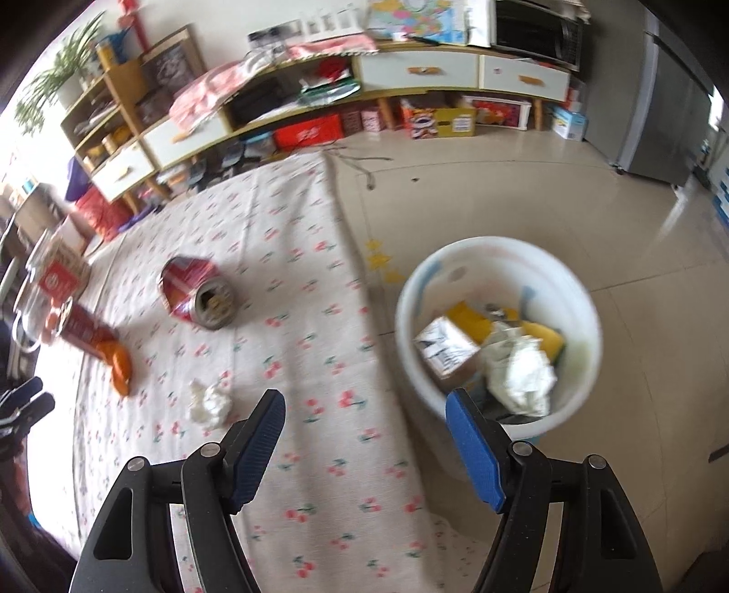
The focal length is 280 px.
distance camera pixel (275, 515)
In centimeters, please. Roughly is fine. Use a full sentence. The camera is separated from pixel (275, 515) by 15 cm.
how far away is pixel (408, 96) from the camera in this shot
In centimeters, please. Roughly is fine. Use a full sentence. Measured from the camera, pixel (408, 96) is 86 cm away.
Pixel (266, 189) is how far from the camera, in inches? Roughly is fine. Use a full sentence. In this image, the depth of pixel (266, 189) is roughly 13 in.
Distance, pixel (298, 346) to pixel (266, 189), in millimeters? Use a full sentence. Taking depth into account, pixel (298, 346) and pixel (266, 189) are 235 mm apart.
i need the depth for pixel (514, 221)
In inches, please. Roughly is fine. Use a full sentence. Along the camera's viewing axis, pixel (514, 221) is 26 in out.
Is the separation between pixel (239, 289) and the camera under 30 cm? yep
